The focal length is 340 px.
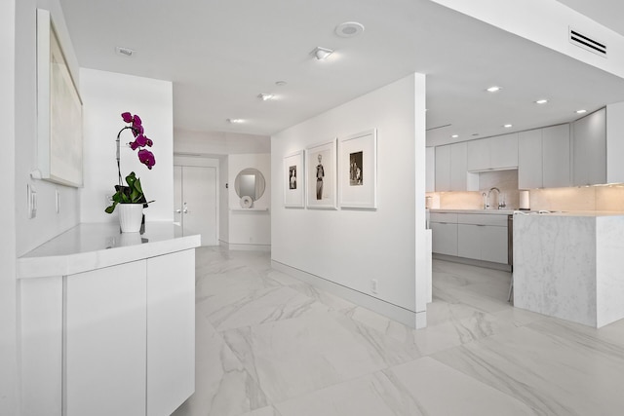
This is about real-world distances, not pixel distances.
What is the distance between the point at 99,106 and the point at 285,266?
3271mm

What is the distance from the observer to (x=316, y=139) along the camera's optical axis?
14.8 ft

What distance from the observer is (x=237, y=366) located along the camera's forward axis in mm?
2324

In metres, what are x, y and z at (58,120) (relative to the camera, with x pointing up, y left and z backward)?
(0.45, 1.29, -1.74)

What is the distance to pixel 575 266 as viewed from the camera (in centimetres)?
317

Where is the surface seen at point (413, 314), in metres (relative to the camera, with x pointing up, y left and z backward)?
(-0.94, -0.90, -3.03)

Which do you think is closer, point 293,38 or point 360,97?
point 293,38

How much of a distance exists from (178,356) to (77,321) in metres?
0.60

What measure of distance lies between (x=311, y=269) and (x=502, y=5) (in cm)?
345

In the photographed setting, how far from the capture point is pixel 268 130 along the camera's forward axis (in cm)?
545

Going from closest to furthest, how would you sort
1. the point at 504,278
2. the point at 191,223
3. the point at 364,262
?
1. the point at 364,262
2. the point at 504,278
3. the point at 191,223

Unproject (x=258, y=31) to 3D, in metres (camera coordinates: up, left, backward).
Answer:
(1.19, 0.36, -2.30)

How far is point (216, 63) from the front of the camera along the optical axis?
284 centimetres

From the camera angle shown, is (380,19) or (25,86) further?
(380,19)

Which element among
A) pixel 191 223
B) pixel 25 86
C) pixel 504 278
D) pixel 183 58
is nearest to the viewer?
pixel 25 86

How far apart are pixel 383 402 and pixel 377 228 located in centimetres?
183

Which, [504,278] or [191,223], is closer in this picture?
[504,278]

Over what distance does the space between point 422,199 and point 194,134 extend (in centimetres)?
586

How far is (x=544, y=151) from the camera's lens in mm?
5242

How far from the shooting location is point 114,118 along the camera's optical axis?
302 centimetres

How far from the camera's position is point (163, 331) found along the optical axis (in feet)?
5.06

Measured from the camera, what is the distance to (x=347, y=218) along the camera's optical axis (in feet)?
12.8

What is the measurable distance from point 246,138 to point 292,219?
11.5 feet
